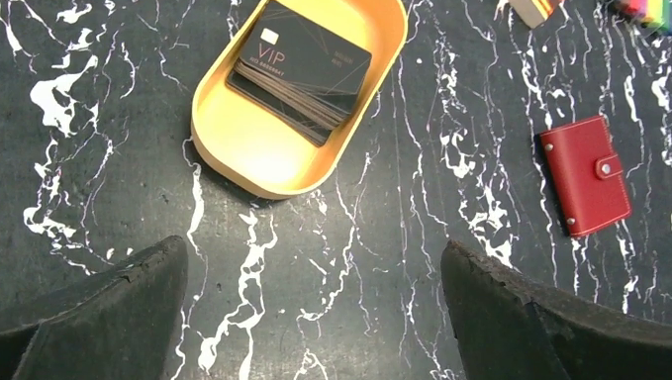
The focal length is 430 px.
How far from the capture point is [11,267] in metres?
0.25

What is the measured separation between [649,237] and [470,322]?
1.469 feet

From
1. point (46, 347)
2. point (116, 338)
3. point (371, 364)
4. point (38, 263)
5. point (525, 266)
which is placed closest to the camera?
point (46, 347)

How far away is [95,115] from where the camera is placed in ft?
0.91

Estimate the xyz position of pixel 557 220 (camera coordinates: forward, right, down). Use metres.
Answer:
(0.415, 0.212, 0.029)

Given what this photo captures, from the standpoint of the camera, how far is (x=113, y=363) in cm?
9.3

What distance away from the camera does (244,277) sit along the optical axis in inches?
11.75

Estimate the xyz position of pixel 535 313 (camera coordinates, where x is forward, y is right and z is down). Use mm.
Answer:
(86, 40, 25)

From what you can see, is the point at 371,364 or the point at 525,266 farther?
the point at 525,266

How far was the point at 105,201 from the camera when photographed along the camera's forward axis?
273mm

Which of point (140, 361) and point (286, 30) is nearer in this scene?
point (140, 361)

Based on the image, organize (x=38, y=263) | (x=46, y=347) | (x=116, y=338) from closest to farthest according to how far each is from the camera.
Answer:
(x=46, y=347)
(x=116, y=338)
(x=38, y=263)

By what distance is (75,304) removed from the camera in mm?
84

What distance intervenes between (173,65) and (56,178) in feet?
0.36

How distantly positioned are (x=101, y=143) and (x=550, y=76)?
1.365ft

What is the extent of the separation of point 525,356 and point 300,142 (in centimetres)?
25.4

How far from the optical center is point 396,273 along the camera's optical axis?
1.124 feet

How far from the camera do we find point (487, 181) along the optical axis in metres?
0.39

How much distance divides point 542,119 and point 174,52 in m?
0.34

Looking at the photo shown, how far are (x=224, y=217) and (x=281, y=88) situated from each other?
9.9 cm

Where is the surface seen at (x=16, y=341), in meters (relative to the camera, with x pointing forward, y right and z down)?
(0.063, -0.049, 0.023)

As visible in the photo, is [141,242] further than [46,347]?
Yes

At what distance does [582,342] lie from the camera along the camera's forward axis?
2.79 inches
